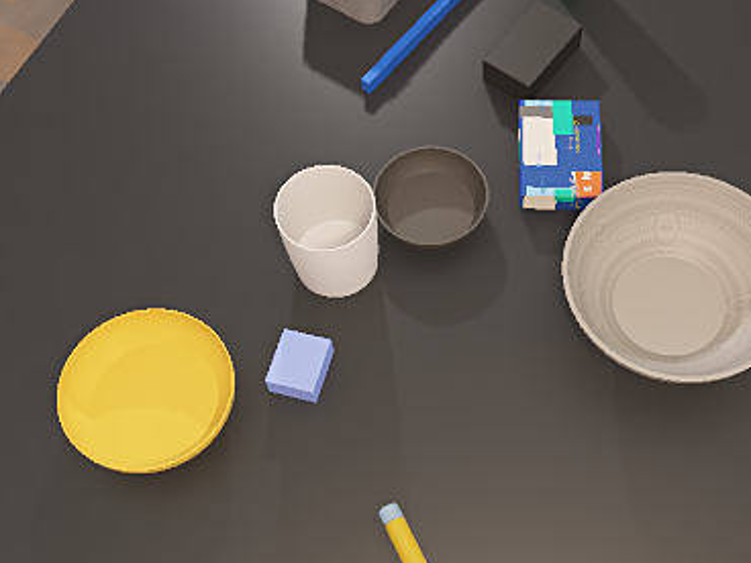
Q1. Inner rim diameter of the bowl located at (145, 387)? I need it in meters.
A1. 0.120

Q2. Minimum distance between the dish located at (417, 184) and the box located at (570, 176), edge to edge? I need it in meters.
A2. 0.025

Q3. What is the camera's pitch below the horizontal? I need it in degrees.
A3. 61

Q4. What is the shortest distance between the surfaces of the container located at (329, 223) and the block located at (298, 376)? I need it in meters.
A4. 0.040

